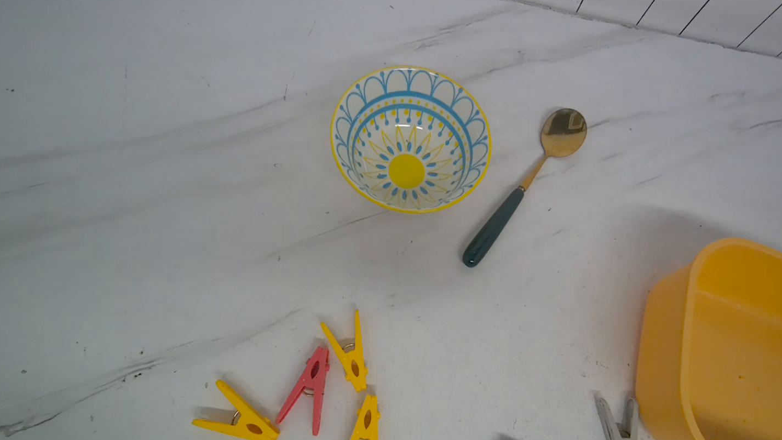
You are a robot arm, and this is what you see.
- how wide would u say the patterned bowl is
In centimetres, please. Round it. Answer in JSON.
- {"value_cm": 12}
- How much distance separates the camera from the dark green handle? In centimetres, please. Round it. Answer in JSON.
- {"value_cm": 31}
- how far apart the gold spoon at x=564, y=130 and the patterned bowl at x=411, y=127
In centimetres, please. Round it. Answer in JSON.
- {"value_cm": 14}
